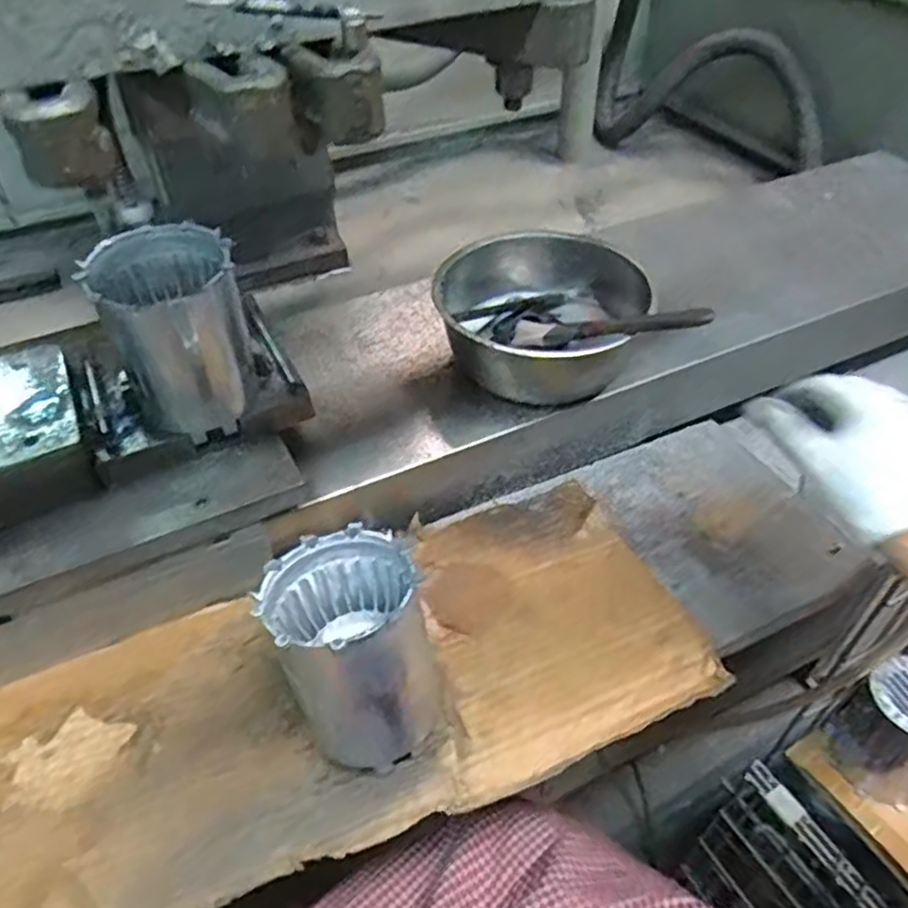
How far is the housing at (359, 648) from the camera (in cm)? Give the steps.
Opposite edges: (306, 537), (411, 756)
Actual span ≈ 15.4 cm
Span in the image = √((411 - 306)² + (756 - 537)²) = 243 px
Focal length ≈ 720 px
Depth = focal length · actual span / span in the image = 720 · 15.4 / 243 = 45.6 cm
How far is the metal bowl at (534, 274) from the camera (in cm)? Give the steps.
Opposite edges: (430, 298), (655, 298)
Actual span ≈ 20.3 cm
Span in the image = 655 - 430 = 225 px
Depth = focal length · actual span / span in the image = 720 · 20.3 / 225 = 65.0 cm
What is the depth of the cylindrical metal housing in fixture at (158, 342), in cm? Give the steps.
Opposite edges: (194, 224), (196, 443)
Actual span ≈ 15.5 cm
Span in the image = √((196 - 194)² + (443 - 224)²) = 219 px
Depth = focal length · actual span / span in the image = 720 · 15.5 / 219 = 51.0 cm
